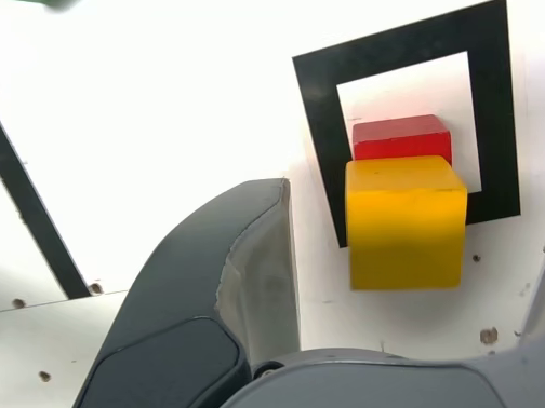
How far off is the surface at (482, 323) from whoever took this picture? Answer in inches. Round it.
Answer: 10 in
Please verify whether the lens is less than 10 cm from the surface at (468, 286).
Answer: No
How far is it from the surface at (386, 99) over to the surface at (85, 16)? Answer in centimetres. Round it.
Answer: 16 cm
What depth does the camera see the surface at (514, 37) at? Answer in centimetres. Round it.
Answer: 19 cm
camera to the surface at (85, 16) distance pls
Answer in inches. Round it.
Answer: 9 in
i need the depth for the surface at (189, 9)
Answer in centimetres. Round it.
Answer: 21 cm
